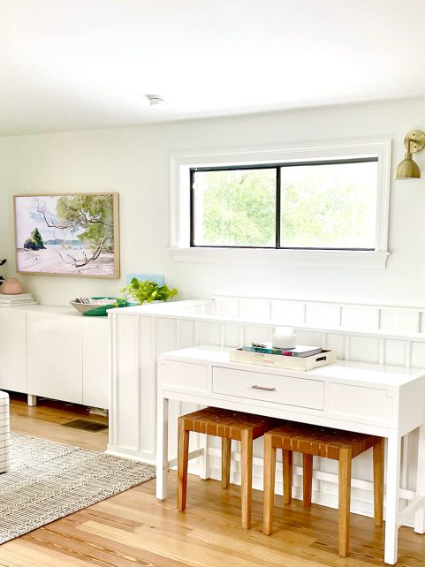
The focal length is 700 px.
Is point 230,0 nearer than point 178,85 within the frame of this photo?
Yes

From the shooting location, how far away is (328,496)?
11.2ft

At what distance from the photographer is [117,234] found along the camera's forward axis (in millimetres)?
5492

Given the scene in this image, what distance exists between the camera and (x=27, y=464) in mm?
4101

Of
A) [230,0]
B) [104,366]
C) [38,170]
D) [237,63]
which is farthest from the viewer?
[38,170]

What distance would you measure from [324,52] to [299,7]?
0.43 meters

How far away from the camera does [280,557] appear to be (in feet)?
9.32

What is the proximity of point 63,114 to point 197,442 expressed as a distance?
2775 millimetres

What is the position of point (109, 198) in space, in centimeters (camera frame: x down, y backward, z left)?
(-66, -551, 80)

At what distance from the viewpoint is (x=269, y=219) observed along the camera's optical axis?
4.85 meters

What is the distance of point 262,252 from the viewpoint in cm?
470

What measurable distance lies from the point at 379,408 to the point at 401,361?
1.58 ft

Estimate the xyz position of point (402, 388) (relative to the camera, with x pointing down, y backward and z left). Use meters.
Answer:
(0.42, -2.73, -0.76)

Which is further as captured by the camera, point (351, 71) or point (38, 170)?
point (38, 170)

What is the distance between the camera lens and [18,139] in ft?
20.1

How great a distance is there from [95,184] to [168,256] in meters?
0.93

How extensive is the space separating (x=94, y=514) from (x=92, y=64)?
8.45 ft

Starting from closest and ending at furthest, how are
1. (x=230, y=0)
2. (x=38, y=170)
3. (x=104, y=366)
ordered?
(x=230, y=0) → (x=104, y=366) → (x=38, y=170)

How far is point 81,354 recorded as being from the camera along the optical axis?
5136mm

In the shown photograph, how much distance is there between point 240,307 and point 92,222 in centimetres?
157

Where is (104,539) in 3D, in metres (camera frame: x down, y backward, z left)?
(1.12, -3.07, 0.47)

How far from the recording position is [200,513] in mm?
3324
